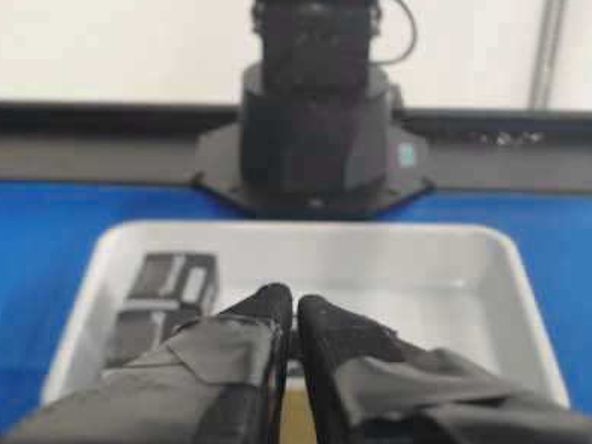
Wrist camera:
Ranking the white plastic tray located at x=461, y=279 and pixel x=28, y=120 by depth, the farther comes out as pixel x=28, y=120.
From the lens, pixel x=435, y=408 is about 73 mm away.
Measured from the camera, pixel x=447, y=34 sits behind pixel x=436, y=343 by 614 mm.
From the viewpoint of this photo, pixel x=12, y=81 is 1247 mm away.
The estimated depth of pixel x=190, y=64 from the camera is 1242 mm.
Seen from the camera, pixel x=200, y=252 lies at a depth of 659 mm.
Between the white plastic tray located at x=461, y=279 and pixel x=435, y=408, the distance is 609 mm.
